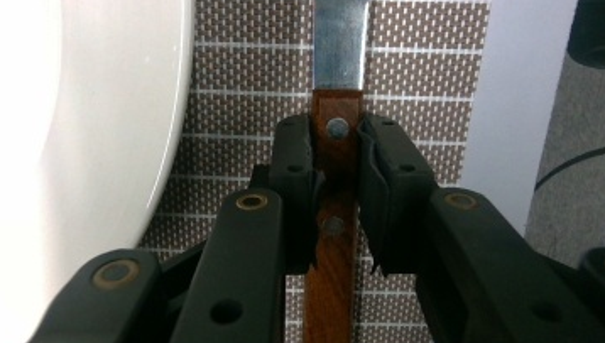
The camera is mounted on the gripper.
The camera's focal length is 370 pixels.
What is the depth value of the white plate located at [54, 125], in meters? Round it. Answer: The camera is 0.10 m from the white plate located at [54, 125].
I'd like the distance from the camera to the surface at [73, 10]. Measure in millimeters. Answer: Close to 89 mm.
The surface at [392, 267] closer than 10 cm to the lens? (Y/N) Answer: Y.
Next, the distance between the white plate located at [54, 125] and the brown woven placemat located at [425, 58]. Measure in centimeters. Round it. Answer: Roughly 10 cm.
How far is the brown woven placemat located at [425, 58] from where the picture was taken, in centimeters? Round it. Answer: 10 cm or so.
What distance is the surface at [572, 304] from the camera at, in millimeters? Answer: 50 mm, roughly.
